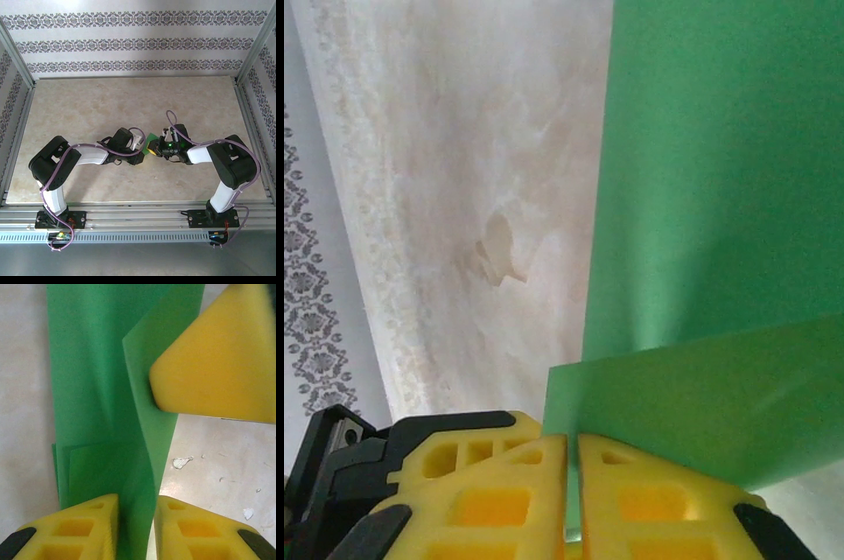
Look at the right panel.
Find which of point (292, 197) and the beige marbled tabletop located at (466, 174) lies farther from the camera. Point (292, 197) is further.
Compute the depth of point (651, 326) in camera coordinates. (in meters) Close to 0.103 meters.
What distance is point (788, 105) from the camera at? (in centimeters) It's roughly 6.4 centimeters from the lens.
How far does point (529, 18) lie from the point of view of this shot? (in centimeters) Depth: 12.6 centimeters.
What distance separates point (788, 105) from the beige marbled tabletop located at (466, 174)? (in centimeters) My estimate is 14.7 centimeters.
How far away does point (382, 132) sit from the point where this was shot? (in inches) Looks like 12.1 inches.
